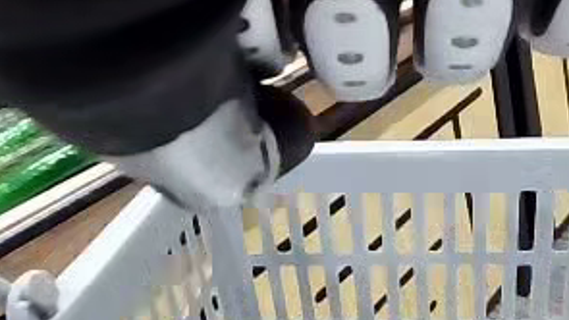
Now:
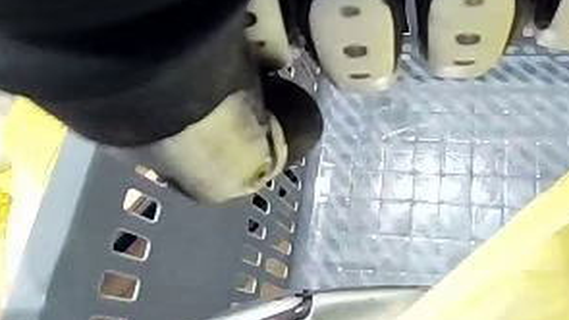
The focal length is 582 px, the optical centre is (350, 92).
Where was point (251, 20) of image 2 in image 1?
on the gripper
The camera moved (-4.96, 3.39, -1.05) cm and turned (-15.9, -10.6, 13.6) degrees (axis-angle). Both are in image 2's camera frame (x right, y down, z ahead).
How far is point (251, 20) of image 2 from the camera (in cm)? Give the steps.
In image 1: it moves with the camera, so can't triangulate
Depth by eye ≈ 8.3 cm
